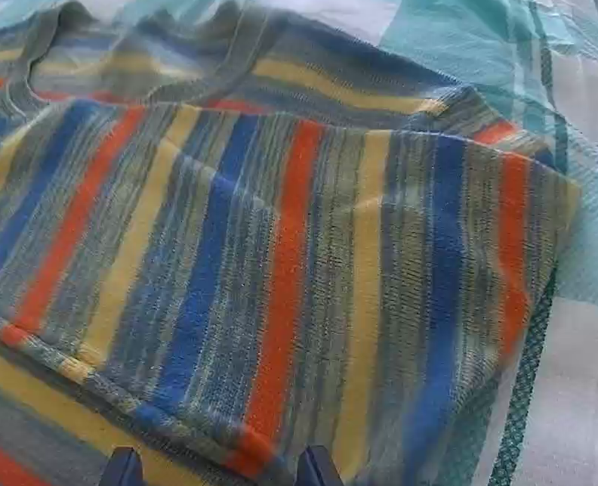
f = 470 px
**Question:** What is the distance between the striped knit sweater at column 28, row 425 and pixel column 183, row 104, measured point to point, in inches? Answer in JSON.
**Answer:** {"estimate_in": 5.6}

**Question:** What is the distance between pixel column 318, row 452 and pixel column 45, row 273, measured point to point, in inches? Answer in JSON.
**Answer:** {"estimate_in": 4.4}

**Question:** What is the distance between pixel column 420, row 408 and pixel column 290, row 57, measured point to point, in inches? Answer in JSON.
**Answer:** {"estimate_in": 6.3}

